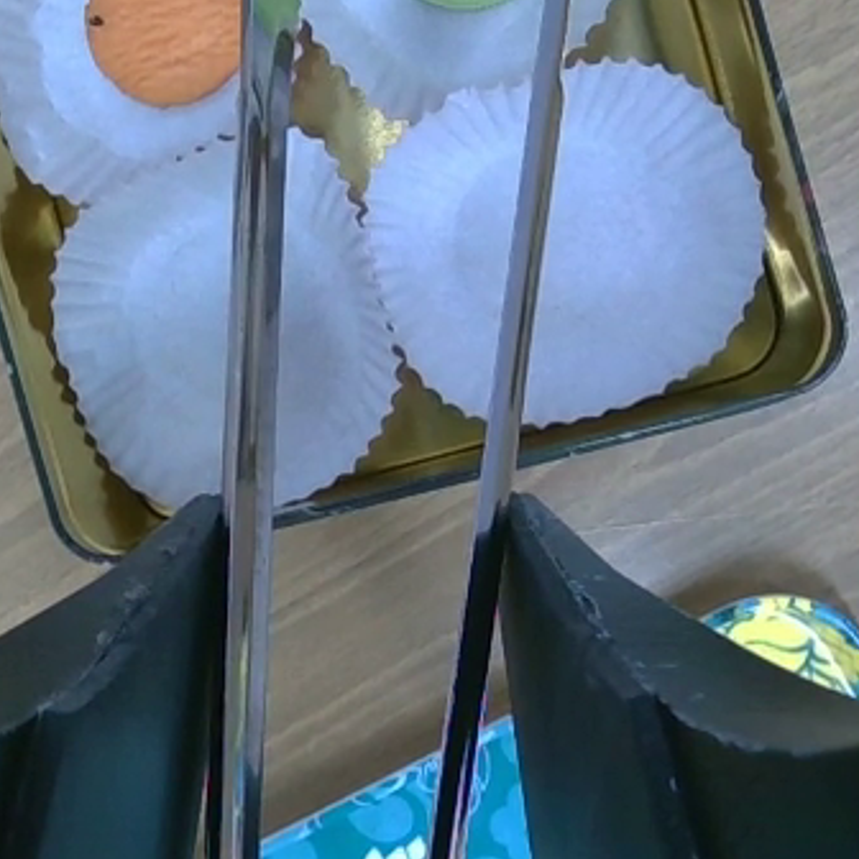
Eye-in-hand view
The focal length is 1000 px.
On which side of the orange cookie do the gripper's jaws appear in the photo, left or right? right
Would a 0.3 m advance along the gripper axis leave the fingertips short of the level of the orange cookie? no
